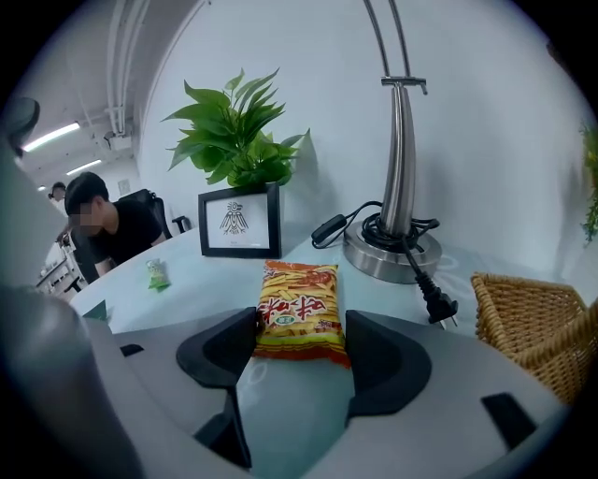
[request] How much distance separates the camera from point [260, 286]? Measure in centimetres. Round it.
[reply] That's 16 cm.
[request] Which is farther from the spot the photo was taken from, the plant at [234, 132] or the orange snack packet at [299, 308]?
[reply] The plant is the more distant one.
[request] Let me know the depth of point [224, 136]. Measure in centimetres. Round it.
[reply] Looks like 14 cm.
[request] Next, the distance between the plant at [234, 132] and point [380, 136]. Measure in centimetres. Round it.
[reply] Just about 24 cm.
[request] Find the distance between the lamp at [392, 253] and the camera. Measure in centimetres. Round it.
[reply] The camera is 15 cm from the lamp at [392, 253].
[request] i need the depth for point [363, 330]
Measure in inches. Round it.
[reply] Around 3 in.
